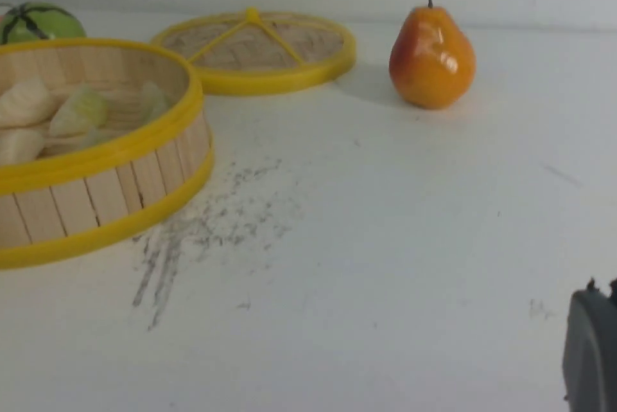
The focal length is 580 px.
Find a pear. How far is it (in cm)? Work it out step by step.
Location: (431, 56)
Endpoints: (402, 24), (457, 99)
Apparent size = sqrt((457 - 402)^2 + (99 - 24)^2) = 93 px
Physical size ≈ 8.0 cm
Depth = focal length * physical size / apparent size = 580 * 8.0 / 93 = 49.9 cm
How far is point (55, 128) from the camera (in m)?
0.419
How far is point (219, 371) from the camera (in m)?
0.285
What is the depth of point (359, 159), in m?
0.461
